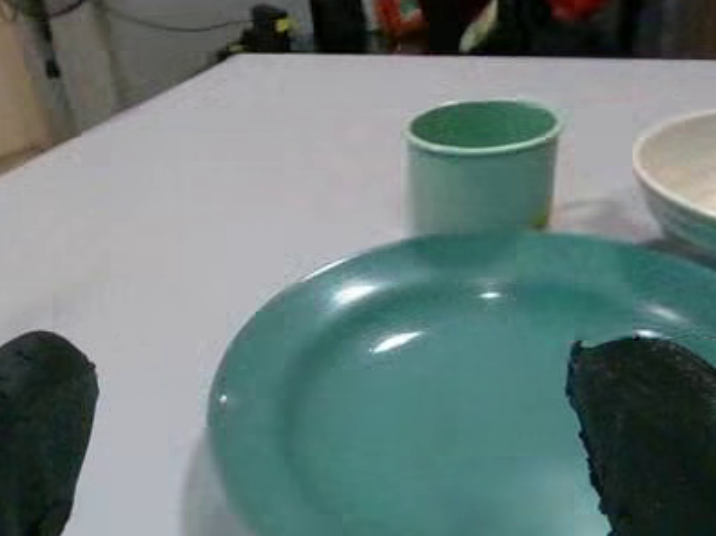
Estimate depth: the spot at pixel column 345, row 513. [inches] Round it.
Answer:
Around 10 inches.
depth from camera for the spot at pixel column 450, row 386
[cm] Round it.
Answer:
I'd estimate 32 centimeters.
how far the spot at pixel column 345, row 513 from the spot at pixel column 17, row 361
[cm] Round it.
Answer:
It comes to 19 centimeters.
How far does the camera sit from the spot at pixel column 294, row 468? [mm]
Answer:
Depth: 274 millimeters.
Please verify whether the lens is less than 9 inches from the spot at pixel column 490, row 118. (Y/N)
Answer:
N
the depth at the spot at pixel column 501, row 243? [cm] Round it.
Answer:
Depth: 36 centimeters.
